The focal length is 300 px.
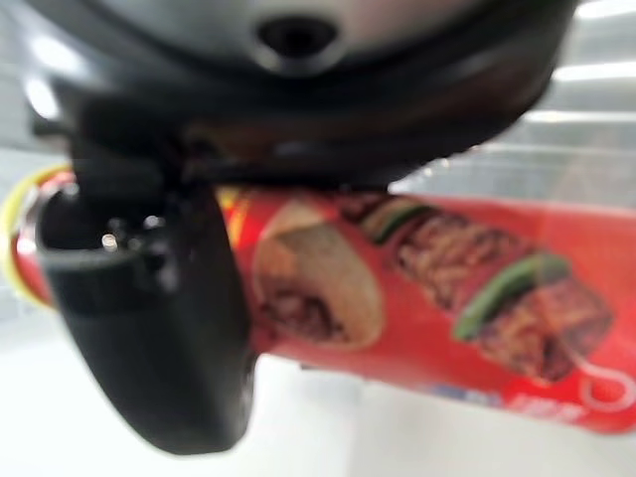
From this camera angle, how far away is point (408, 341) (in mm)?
74

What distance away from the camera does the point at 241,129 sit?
0.051m

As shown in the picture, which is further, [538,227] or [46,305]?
[46,305]

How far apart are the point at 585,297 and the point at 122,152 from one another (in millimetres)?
101

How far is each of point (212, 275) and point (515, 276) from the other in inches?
2.76

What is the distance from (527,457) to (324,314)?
17.9cm

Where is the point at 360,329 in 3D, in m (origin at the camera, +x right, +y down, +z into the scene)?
(0.011, 0.021, 0.077)

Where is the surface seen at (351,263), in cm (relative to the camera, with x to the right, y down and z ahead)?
(0.9, 0.4, 7.8)

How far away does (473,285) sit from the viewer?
2.79 inches

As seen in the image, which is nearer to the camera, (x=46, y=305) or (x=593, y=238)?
(x=593, y=238)

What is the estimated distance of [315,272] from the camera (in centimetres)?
7.9

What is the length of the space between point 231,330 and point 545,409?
78mm

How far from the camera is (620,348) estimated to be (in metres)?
0.065

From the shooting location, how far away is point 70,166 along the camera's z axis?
0.055 m

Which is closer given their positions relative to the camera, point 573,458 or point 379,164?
point 379,164

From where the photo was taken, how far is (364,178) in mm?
79

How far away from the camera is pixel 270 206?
86mm

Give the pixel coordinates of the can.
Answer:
(447, 299)
